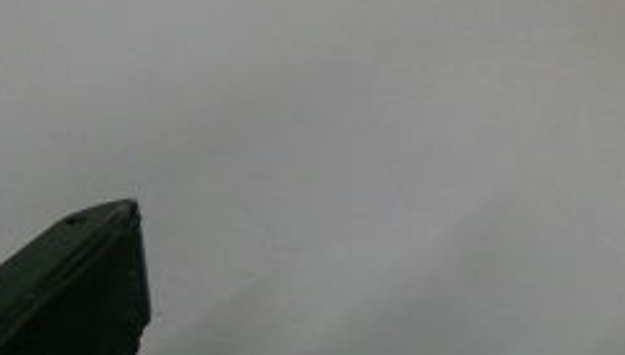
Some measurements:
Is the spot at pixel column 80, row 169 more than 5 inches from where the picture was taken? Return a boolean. True
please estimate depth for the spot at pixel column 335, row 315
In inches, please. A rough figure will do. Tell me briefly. Close to 5 inches.
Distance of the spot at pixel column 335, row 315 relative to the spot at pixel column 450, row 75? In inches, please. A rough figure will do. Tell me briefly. Approximately 3 inches.
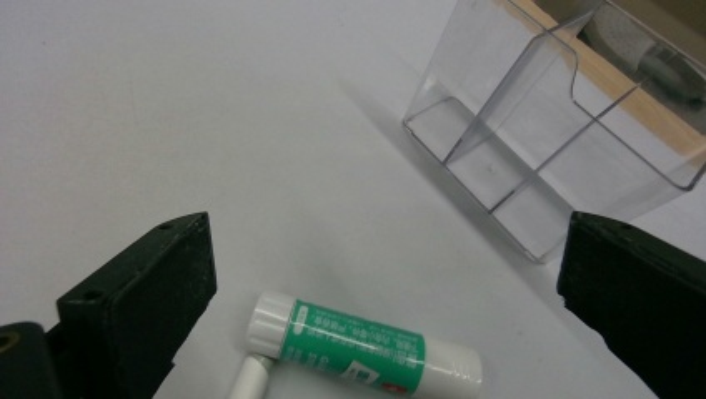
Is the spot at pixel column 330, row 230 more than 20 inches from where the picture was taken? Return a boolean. False
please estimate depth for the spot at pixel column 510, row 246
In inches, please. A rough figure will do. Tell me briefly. Close to 8 inches.
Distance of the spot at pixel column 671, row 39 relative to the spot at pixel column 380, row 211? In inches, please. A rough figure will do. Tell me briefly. Approximately 52 inches.
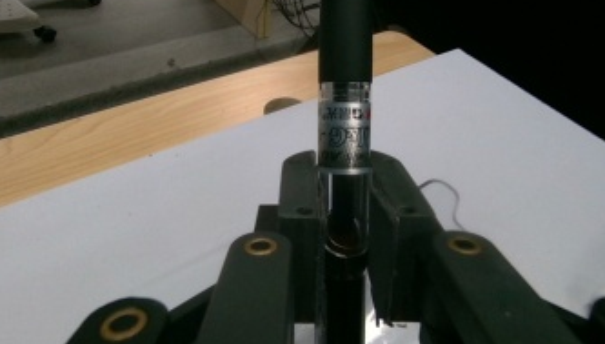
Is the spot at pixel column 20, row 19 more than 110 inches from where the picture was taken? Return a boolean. False
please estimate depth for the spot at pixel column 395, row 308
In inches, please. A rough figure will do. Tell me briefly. Close to 3 inches.
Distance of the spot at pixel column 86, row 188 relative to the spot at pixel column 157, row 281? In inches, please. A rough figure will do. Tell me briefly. Approximately 4 inches.
